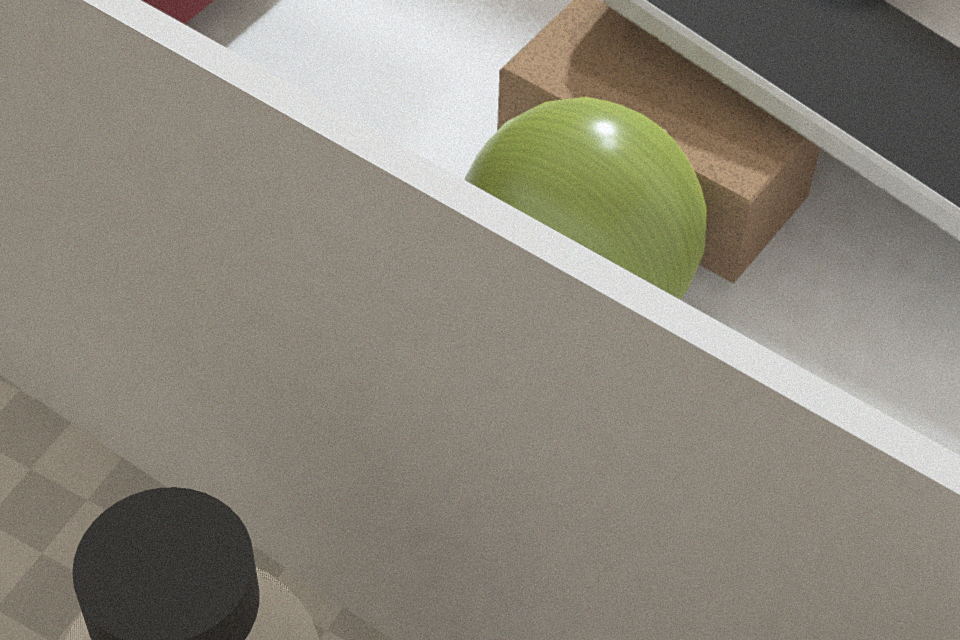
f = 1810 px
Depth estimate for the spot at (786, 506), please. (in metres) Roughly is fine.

About 0.30 m.

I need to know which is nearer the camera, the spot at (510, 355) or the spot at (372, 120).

The spot at (510, 355).

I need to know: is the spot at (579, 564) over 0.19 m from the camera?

Yes.

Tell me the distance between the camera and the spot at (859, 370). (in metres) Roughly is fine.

About 0.49 m.

